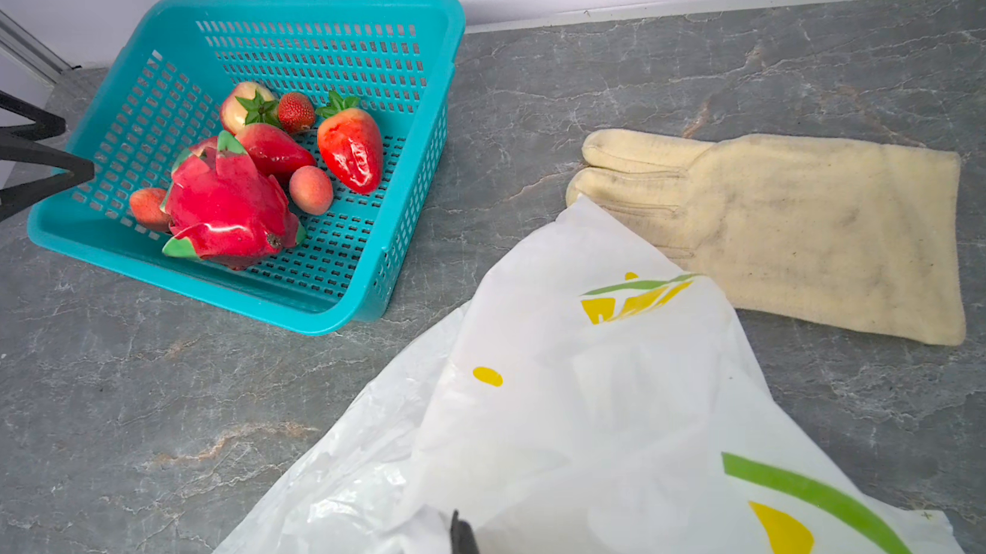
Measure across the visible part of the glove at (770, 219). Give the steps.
Physical span: about 13.0 cm
Endpoints: (760, 310), (780, 135)
Span in pixels = sqrt((780 - 760)^2 + (310 - 135)^2) = 176 px
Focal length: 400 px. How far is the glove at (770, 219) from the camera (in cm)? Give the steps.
Depth = focal length * physical span / span in pixels = 400 * 13.0 / 176 = 29.5 cm
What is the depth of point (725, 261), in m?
0.293
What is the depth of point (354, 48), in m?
0.370
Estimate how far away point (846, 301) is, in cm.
26.8
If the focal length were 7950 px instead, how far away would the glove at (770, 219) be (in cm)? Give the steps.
Depth = focal length * physical span / span in pixels = 7950 * 13.0 / 176 = 587.2 cm
